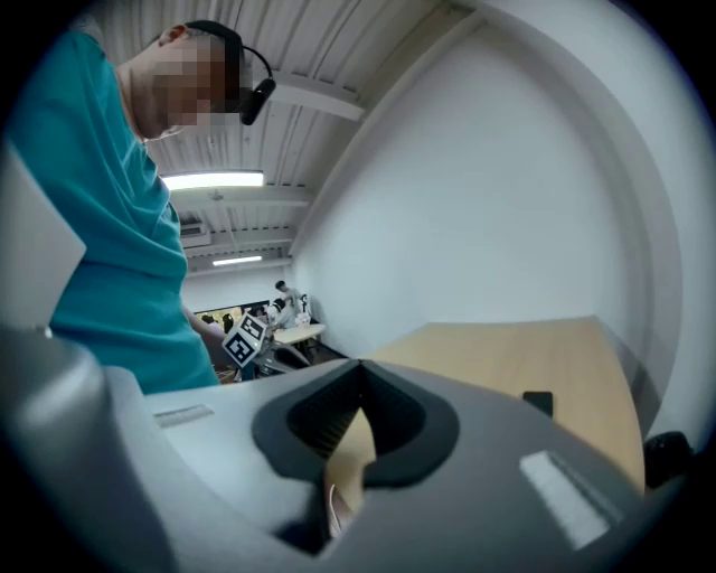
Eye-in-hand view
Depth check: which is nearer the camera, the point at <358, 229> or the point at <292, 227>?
the point at <358, 229>
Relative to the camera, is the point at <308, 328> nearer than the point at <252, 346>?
no
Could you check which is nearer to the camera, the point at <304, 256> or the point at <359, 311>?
the point at <359, 311>
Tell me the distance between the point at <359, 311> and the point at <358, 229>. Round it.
92 cm
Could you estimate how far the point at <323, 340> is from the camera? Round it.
335 cm
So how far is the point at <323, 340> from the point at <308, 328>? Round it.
153 cm
